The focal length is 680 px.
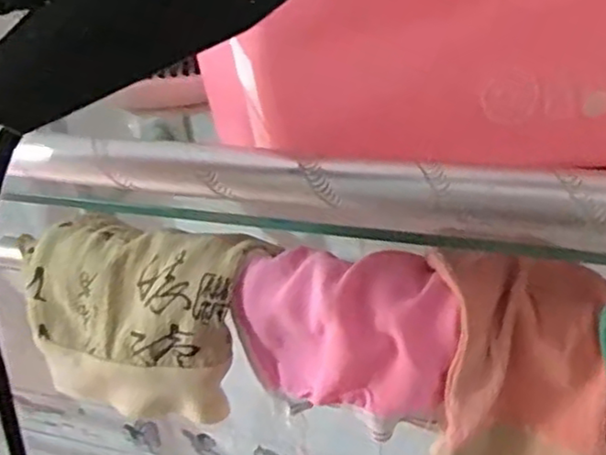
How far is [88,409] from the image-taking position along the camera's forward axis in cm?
72.8

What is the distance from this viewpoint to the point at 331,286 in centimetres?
31.6

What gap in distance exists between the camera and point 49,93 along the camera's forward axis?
14.5 cm

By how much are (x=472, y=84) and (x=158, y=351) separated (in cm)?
20.4

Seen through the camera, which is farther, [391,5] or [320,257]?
[320,257]

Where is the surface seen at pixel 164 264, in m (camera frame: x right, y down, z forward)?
(-0.069, 0.018, 0.343)

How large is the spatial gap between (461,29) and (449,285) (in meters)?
0.119

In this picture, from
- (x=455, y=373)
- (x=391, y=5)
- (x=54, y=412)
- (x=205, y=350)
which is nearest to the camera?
(x=391, y=5)

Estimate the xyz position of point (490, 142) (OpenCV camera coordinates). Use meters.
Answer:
(0.069, -0.031, 0.248)

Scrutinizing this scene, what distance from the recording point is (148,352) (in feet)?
1.132

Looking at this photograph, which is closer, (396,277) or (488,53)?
(488,53)

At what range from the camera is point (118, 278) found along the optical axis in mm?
351

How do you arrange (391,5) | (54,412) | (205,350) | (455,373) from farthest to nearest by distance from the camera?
(54,412) → (205,350) → (455,373) → (391,5)

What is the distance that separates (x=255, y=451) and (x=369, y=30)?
20.48 inches

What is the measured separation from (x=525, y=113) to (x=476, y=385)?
128 mm

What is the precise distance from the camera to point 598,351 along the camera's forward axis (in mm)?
279

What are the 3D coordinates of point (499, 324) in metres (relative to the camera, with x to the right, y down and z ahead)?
(0.085, 0.042, 0.294)

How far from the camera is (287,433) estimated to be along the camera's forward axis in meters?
0.636

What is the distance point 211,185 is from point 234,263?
10.4cm

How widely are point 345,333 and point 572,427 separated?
0.359 feet

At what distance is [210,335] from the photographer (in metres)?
0.343

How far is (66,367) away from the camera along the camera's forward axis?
14.68 inches

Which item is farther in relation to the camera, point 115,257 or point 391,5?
point 115,257
